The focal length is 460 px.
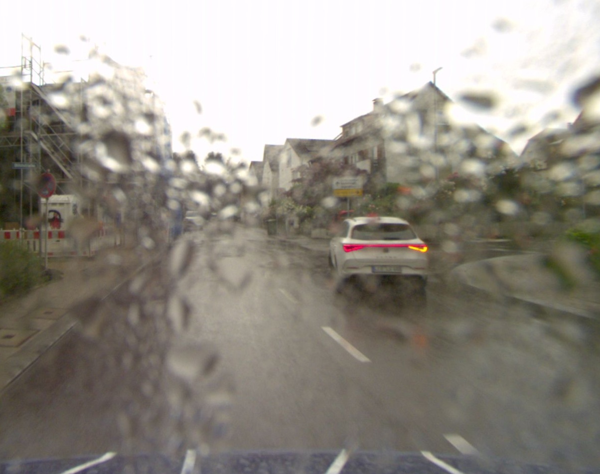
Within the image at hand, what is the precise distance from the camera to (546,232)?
26.5 m

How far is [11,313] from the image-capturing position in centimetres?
674

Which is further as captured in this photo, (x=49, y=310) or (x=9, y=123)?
(x=9, y=123)

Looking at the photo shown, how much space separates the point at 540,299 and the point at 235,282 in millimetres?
5805

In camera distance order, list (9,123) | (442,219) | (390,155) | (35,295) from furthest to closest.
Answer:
(390,155) → (442,219) → (9,123) → (35,295)

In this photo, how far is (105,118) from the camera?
57.7ft

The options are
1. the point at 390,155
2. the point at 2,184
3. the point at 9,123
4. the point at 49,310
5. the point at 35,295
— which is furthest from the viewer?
the point at 390,155

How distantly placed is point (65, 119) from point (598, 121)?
119 feet

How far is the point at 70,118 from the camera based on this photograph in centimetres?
1828

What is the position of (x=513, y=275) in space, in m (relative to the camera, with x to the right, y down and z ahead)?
(4.60, 0.85, 11.85)

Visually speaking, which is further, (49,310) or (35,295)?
(35,295)

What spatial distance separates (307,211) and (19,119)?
61.9 feet

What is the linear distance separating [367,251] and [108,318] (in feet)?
15.6

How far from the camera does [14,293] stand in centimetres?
725

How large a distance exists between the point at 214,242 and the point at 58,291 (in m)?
15.8

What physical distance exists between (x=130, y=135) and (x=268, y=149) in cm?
4495

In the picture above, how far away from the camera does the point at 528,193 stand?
2639 centimetres

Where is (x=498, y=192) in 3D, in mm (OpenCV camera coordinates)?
(9448, -2280, 25853)

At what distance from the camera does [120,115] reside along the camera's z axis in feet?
60.0

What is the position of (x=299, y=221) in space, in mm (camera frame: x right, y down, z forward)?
(-407, -1054, 31382)

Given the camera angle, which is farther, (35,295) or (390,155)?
(390,155)

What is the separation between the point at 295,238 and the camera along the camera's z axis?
2801 cm

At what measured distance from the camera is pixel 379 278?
874 centimetres
